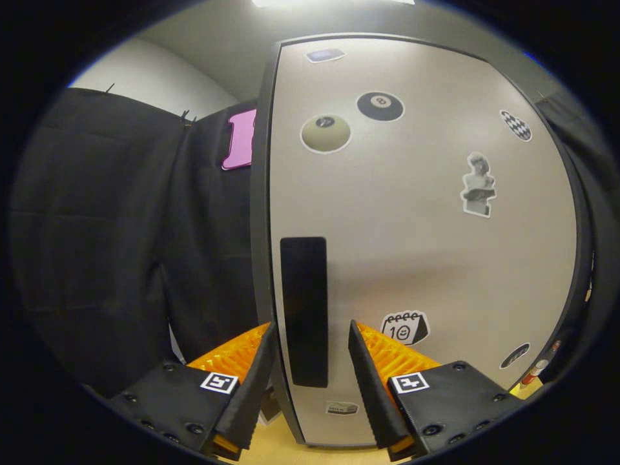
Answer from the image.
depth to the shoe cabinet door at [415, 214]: 153 millimetres
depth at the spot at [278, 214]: 179 millimetres
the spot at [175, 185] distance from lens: 613 millimetres
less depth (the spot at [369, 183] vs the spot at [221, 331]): the spot at [369, 183]
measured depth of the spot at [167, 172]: 599 millimetres
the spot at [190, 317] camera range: 572 millimetres
